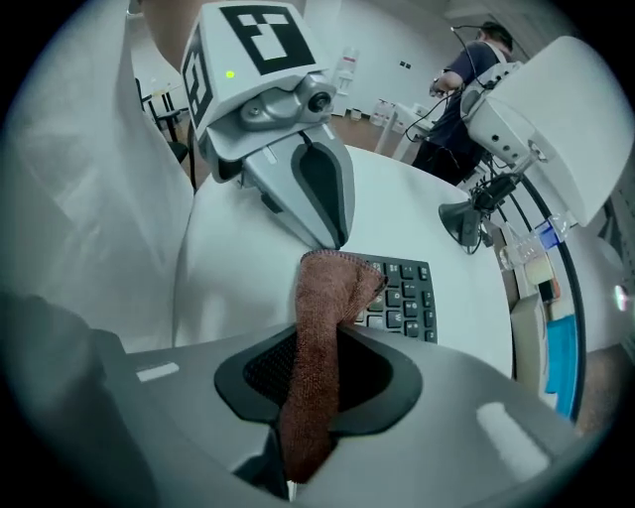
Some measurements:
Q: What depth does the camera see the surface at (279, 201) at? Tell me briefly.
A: Relative to the camera, the surface at (279, 201) sits at a depth of 0.098 m.
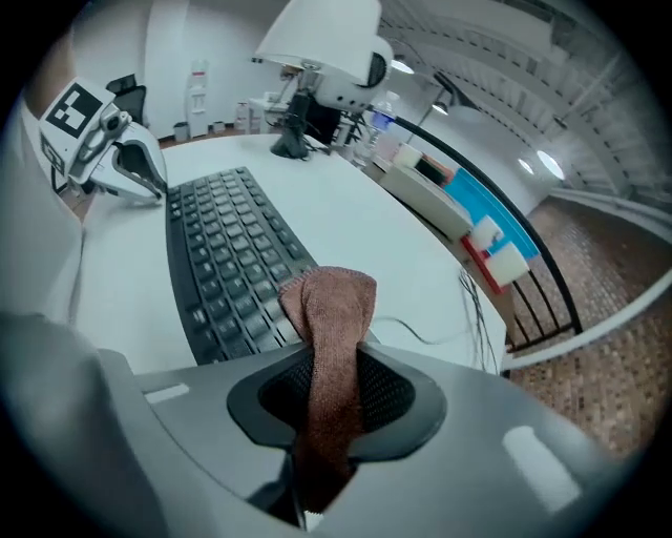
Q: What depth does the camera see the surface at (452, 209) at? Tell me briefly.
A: Relative to the camera, the surface at (452, 209) sits at a depth of 0.305 m.
